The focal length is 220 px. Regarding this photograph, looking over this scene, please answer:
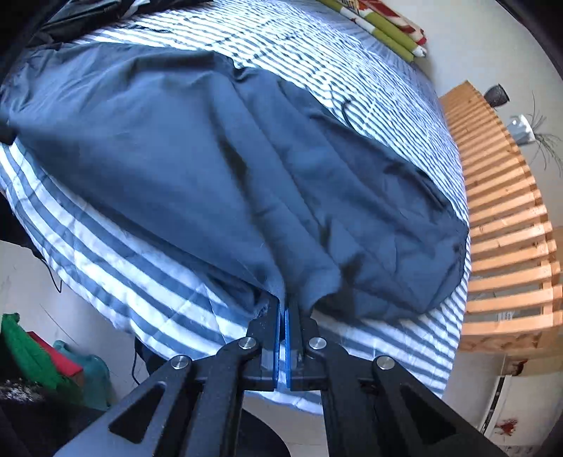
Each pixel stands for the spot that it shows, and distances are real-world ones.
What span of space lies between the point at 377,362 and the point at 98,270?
164mm

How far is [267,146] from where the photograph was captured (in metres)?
0.159

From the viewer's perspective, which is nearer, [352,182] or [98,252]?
[98,252]

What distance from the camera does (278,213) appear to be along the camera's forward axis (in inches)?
5.73

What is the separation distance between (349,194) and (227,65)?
19.8cm

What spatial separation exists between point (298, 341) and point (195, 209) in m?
0.091

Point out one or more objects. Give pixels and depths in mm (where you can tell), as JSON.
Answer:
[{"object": "striped cover", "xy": [140, 288], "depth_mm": 120}, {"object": "pants", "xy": [210, 158], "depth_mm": 130}, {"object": "green-and-red patterned roll", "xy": [383, 25]}]

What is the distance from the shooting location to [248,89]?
0.179 metres

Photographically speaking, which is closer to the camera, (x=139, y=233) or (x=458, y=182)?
(x=139, y=233)

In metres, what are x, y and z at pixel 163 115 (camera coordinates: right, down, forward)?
(-0.094, -0.100, 0.131)

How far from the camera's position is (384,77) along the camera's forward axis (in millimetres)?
452

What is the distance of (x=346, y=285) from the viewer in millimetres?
157

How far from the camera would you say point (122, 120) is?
0.393ft

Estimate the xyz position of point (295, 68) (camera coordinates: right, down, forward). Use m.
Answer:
(0.020, -0.279, 0.266)

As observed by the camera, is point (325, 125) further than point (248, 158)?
Yes

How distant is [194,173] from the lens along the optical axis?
0.405 feet

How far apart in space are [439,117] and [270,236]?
3.179 ft

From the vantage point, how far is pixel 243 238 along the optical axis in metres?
0.123
